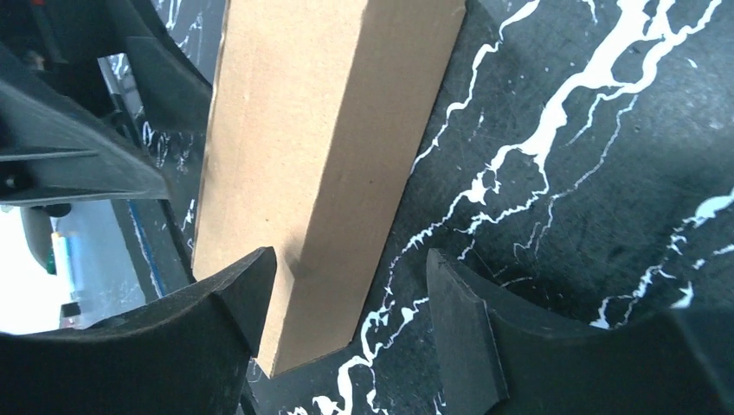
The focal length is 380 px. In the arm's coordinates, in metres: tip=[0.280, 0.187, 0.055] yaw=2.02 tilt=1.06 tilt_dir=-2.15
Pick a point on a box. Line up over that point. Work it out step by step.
Box: pixel (330, 71)
Spot straight below the gripper: (407, 246)
Offset right in the image ≈ 0.007 m (measured parallel to the ground, though from here the point appears left of the landing spot)
Offset up in the image ≈ 0.068 m
Image right, in the arm's axes = (cos(yaw), sin(yaw)) = (cos(2.02), sin(2.02)) = (-0.434, 0.901)
Image up, in the arm's axes = (-sin(yaw), cos(yaw)) = (-0.901, -0.434)
Move = offset right * image right + offset up * image up = 0.007 * (-0.434, 0.901) + 0.068 * (-0.901, -0.434) = (-0.064, -0.023) m
Target = tip + move = (0.280, 0.187) + (-0.064, -0.023) = (0.216, 0.164) m
Length of the move = sqrt((-0.064)^2 + (-0.023)^2) = 0.068 m
Lined up to begin with (within 0.02 m)? 0.068 >= 0.02, so no
